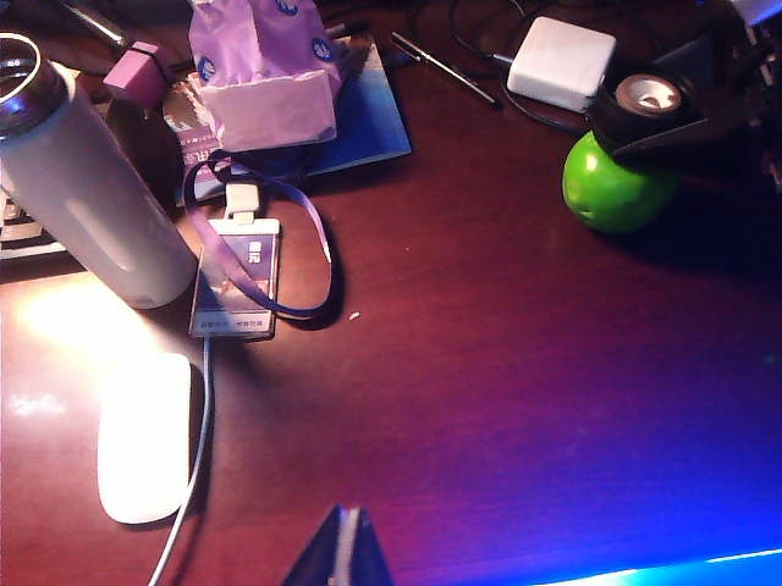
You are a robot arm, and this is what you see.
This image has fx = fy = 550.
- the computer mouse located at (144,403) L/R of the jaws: left
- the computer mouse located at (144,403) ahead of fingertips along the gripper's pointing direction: 0.23 m
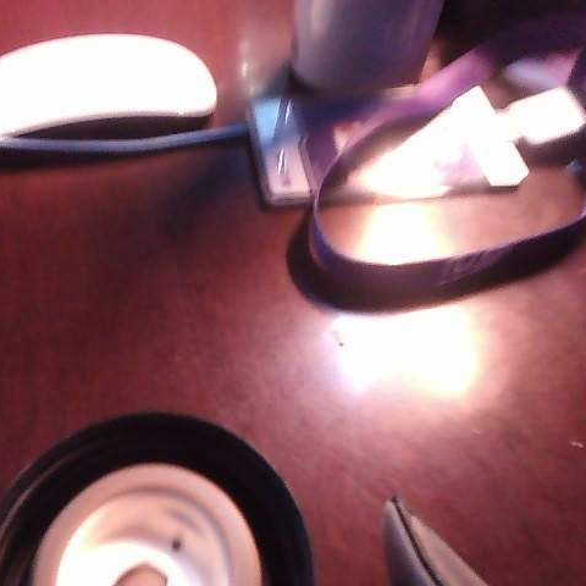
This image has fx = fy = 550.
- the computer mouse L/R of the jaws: left
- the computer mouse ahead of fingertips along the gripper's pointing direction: 0.19 m
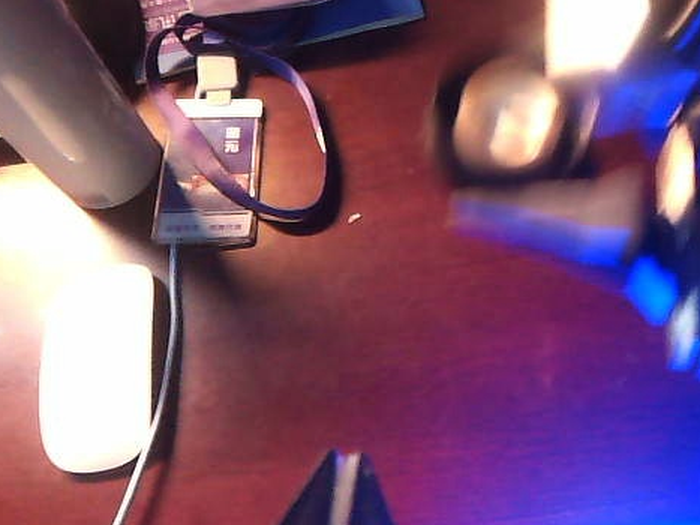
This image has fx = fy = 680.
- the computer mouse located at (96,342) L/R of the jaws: left
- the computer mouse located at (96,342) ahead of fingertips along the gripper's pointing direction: 0.22 m
